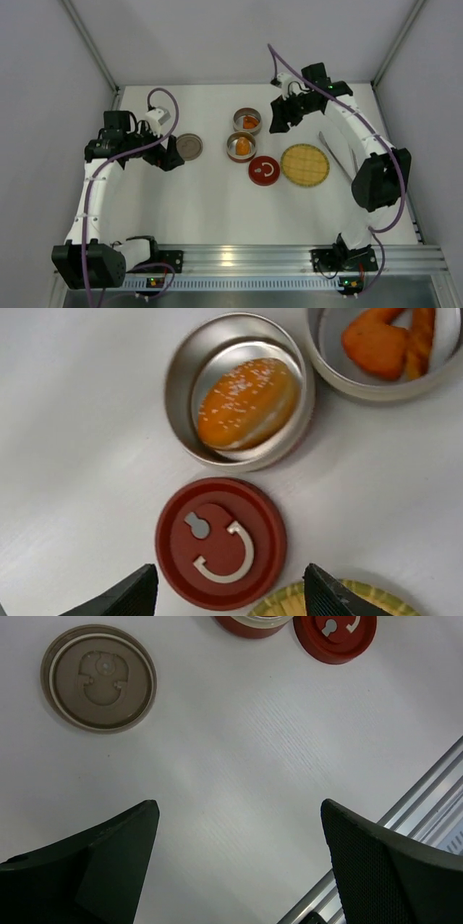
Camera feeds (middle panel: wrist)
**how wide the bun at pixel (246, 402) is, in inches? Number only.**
2.2

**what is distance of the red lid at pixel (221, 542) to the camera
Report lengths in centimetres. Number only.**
32.9

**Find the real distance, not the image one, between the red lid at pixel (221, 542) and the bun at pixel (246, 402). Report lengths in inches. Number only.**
4.6

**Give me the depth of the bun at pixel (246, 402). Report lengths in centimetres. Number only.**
27.3

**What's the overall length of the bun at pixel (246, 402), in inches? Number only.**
3.3

